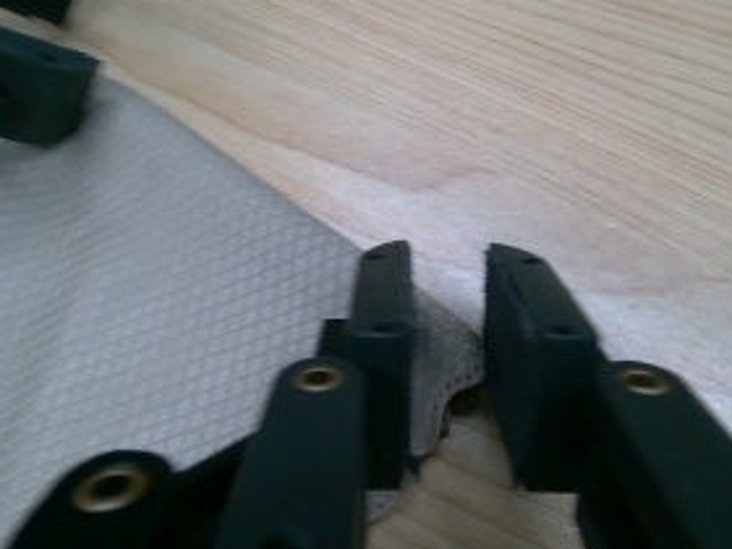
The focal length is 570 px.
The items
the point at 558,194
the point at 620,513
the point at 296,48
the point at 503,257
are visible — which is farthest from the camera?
the point at 296,48

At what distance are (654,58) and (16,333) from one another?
0.159 meters

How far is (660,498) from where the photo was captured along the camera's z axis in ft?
0.170

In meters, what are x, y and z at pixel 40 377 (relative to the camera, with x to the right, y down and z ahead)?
(-0.061, 0.019, 0.110)

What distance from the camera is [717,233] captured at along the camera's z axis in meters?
0.113

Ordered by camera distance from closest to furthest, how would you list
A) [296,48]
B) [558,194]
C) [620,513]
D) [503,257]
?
[620,513]
[503,257]
[558,194]
[296,48]

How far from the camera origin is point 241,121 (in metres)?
0.146

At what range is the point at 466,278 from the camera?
4.63 inches

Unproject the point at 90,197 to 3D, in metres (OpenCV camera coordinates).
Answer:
(-0.061, -0.017, 0.129)

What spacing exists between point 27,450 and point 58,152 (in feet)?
0.231

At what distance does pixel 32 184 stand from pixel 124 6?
0.223 feet

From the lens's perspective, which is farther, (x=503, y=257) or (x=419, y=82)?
(x=419, y=82)

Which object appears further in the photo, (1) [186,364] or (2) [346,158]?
(2) [346,158]

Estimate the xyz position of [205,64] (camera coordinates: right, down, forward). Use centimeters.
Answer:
(-4.3, -5.7, 15.7)

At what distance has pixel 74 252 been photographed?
121 millimetres

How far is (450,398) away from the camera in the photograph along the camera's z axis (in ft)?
0.311

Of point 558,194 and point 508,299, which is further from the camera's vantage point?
point 558,194

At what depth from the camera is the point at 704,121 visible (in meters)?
0.125

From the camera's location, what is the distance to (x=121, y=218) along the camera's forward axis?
0.122 meters

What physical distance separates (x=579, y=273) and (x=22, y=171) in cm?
13.1

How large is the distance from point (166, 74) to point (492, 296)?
11.6 centimetres

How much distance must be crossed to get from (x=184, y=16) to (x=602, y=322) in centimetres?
14.1

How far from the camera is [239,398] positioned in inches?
3.87
